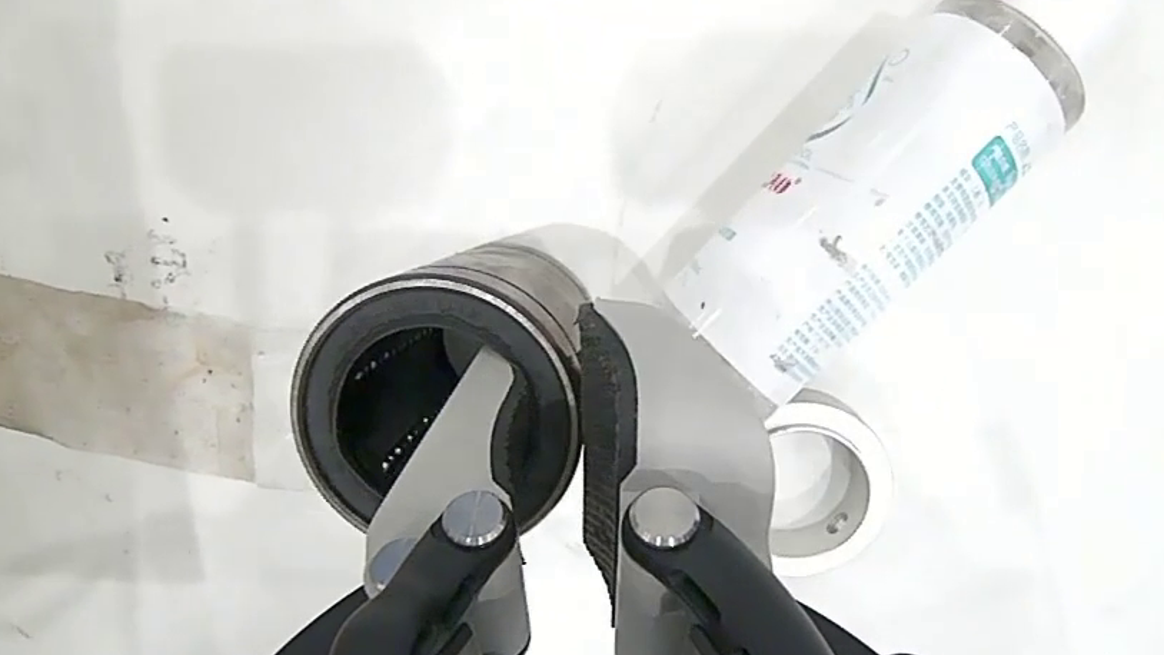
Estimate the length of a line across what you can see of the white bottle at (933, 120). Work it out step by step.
Physical size ~ 3.7 cm
Endpoints: (879, 66), (1005, 192)
Apparent size = sqrt((1005 - 879)**2 + (192 - 66)**2) = 178 px
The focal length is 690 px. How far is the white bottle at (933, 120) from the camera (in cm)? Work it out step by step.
Distance from the camera = focal length * physical size / apparent size = 690 * 3.7 / 178 = 14.3 cm
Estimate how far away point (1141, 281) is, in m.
0.176
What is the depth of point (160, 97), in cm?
17.8
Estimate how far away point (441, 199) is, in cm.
18.1
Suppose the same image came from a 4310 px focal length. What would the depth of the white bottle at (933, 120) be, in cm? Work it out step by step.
Distance from the camera = focal length * physical size / apparent size = 4310 * 3.7 / 178 = 89.6 cm
